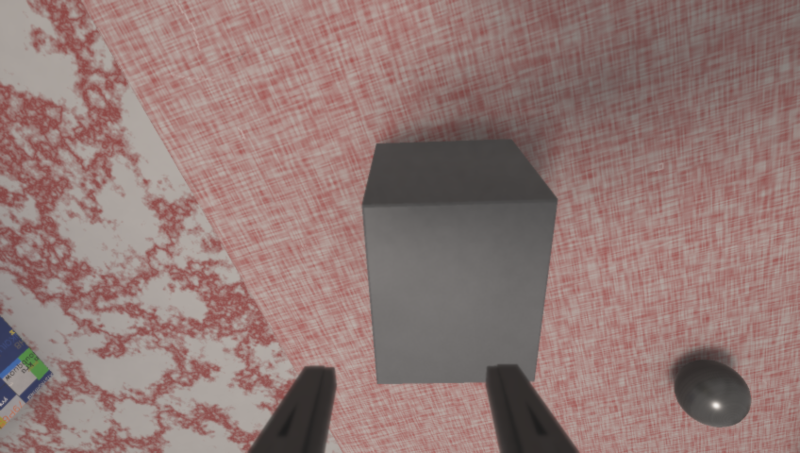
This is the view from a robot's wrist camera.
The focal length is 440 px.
1. How far apart are the jaw tips and the box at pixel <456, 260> (inches)? Digits only.
3.1
2. How much distance separates the camera from the ball (inches)? Digits only.
10.3
3. How much more must the gripper move forward for its fingers to be level with the spot at pixel <644, 327> (inches)? Digits only.
6.2
4. In the approach direction, what's the distance between the fingertips and the spot at pixel <549, 333> (inches)? Digits only.
6.2
5. I need the approach-axis distance from the fingertips to the spot at pixel <408, 64>. (in inches) Digits only.
6.2
6. For the ball, what's the left/right correction for the gripper (inches)?
right: 7.2
